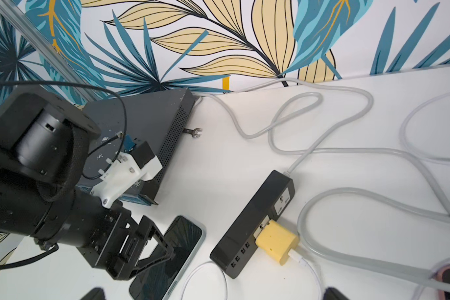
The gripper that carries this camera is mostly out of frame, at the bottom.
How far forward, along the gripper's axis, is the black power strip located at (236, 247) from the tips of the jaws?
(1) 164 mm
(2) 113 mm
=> 1
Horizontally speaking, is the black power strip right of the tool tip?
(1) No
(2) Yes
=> 2
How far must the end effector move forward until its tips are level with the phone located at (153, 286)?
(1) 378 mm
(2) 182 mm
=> 2
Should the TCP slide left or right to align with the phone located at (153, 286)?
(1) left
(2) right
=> 1
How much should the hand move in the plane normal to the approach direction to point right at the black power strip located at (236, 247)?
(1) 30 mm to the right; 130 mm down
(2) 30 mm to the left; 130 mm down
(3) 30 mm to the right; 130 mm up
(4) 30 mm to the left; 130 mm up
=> 1
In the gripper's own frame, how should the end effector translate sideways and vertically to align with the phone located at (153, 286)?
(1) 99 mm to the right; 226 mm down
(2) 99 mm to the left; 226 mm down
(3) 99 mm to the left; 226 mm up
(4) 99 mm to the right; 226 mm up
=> 2
